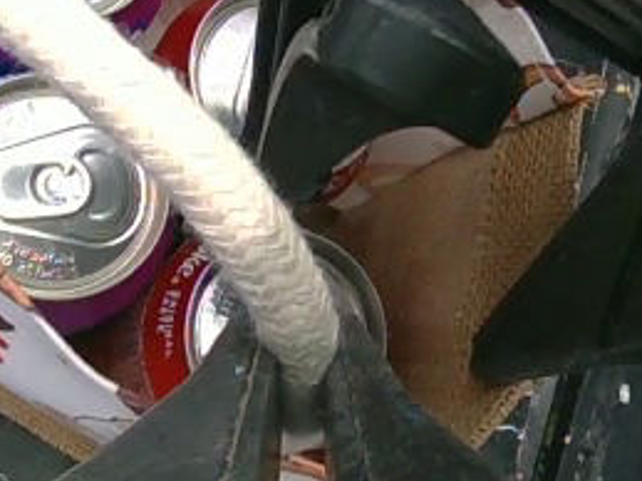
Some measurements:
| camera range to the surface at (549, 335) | 0.210 metres |
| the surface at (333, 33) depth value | 0.103 metres |
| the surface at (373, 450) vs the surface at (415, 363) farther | the surface at (415, 363) |
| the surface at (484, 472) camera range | 0.088 metres |
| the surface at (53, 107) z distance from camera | 0.228 metres |
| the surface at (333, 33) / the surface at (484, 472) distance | 0.047 metres |
